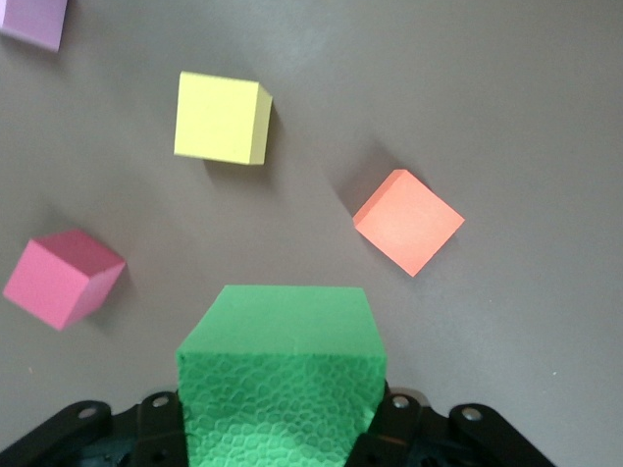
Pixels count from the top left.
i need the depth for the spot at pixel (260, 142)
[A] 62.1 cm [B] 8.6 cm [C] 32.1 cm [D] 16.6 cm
[C]
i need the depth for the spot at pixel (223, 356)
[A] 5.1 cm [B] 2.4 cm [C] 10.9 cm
[C]
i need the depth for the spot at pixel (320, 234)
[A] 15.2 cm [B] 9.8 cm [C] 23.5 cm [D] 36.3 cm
[D]
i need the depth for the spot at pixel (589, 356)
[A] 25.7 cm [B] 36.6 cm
[B]
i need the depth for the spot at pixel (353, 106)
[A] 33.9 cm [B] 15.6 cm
[A]
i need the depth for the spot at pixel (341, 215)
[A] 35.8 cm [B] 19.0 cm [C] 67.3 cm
[A]
